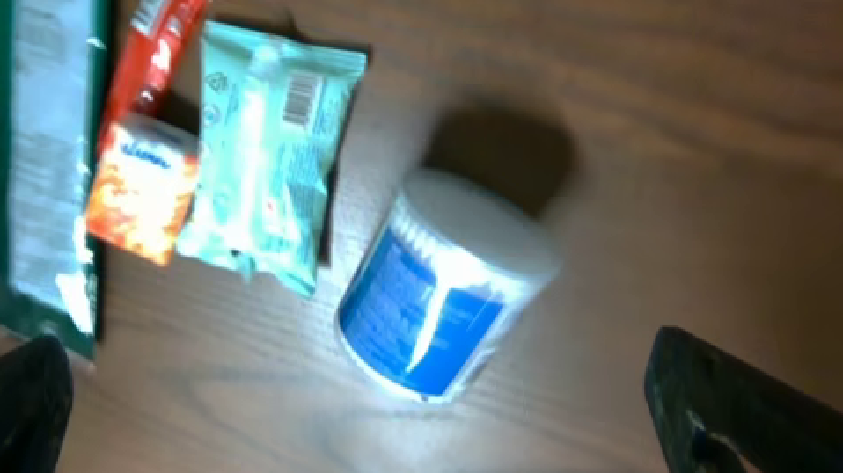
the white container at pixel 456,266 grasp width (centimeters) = 6.7
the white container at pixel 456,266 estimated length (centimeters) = 10.4
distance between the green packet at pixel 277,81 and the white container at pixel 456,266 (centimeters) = 12.7
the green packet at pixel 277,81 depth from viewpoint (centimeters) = 28.5
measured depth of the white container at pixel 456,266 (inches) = 9.0
